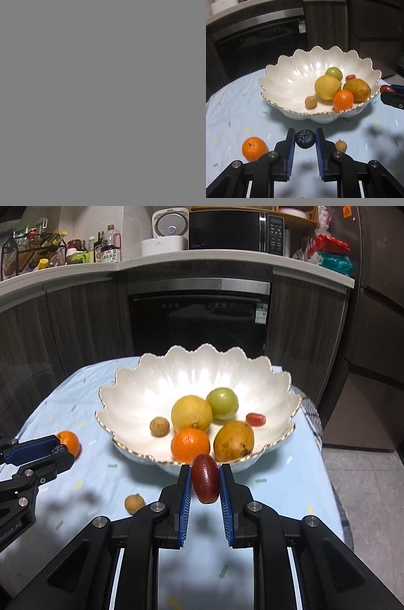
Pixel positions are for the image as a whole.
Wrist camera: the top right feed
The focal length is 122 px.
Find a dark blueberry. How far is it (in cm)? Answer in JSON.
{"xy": [305, 139], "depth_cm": 11.4}
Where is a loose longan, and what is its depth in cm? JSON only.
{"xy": [340, 145], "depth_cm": 17.9}
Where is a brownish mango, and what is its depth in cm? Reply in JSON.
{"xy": [357, 90], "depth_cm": 23.2}
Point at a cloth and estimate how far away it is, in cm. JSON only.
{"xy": [231, 116], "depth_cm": 27.7}
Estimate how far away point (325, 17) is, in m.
0.674
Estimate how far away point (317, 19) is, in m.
0.672
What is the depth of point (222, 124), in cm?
25.7
